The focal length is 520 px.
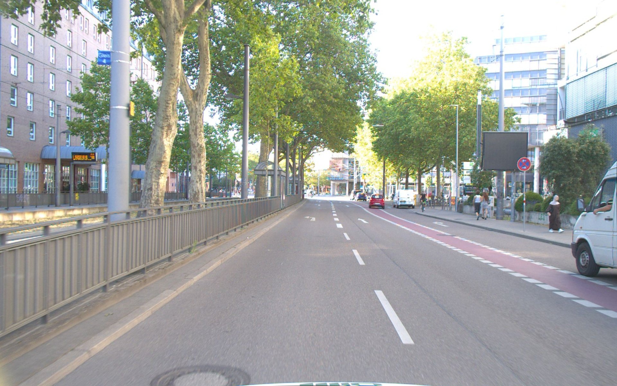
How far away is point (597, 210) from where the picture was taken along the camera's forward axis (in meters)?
10.4

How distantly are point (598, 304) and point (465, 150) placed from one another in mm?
53162

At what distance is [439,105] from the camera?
2663 inches

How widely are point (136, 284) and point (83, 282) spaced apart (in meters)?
1.82

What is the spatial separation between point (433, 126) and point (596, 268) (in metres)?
56.8

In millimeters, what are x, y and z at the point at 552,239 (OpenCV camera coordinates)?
(8900, 1762, 19347)

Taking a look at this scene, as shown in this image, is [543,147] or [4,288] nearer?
[4,288]

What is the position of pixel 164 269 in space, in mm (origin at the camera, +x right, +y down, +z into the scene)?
(-2546, 1299, 8875)

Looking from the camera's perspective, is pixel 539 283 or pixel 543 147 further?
pixel 543 147

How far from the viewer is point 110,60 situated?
7853 millimetres

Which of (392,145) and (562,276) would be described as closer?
(562,276)

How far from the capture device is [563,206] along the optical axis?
83.8 ft

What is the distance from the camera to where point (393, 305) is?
24.2 ft

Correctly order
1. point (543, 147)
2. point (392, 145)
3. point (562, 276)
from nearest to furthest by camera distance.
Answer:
point (562, 276) < point (543, 147) < point (392, 145)

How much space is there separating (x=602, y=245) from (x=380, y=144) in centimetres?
5867

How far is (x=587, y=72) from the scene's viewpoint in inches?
1456

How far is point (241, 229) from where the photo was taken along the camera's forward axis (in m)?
18.0

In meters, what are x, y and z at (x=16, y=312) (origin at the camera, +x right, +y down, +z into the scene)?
(-2.53, 1.00, 4.41)

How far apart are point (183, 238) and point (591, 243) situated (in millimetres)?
8322

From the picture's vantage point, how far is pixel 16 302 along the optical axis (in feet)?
14.5

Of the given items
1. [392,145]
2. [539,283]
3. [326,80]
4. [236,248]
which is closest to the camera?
[539,283]

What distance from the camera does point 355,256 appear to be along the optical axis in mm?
13126

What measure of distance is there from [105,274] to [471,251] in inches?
457
